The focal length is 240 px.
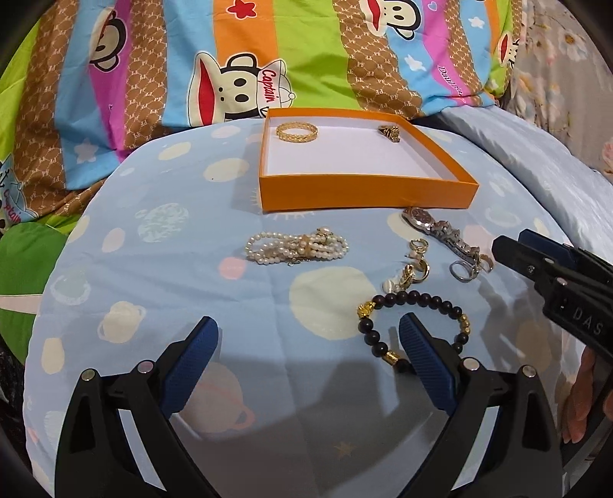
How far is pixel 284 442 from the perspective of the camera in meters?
0.09

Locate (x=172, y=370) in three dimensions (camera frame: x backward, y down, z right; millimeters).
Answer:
(-66, 43, -48)

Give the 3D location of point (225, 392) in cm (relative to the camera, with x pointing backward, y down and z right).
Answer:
(-10.3, 7.5, -4.3)

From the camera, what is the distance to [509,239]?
11.4 centimetres

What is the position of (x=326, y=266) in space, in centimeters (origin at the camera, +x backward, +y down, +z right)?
(-15.7, 1.1, 1.4)

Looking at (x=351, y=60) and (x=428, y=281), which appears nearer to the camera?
(x=428, y=281)

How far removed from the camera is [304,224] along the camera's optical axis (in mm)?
182

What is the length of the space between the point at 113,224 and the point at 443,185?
32.5 cm

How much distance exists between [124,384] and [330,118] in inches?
14.69

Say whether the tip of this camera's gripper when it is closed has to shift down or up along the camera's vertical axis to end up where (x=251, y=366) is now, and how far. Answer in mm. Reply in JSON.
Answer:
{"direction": "down", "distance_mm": 28}

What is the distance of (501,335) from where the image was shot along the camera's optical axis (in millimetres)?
117

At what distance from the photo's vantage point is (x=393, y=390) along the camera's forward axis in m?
0.10

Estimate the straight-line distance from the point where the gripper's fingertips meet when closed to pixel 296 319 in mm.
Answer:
8

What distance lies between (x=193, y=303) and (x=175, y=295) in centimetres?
1.6

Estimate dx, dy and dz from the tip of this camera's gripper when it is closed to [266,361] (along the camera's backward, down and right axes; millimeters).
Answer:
(15, 26, -21)

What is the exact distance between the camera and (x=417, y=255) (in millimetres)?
157

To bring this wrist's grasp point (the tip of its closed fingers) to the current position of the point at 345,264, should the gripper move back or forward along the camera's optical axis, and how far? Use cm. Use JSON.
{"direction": "forward", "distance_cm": 2.7}

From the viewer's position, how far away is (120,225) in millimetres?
181

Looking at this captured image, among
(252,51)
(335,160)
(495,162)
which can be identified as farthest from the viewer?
(252,51)

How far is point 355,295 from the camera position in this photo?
0.468ft

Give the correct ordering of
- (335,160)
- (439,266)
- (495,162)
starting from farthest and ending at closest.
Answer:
(495,162)
(335,160)
(439,266)

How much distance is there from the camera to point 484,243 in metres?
0.17

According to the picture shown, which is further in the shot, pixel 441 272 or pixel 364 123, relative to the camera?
pixel 364 123

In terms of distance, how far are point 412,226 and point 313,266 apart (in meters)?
0.09

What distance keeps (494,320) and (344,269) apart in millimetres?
121

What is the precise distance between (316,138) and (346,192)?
14.9 cm

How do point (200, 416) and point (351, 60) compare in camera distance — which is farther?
point (351, 60)
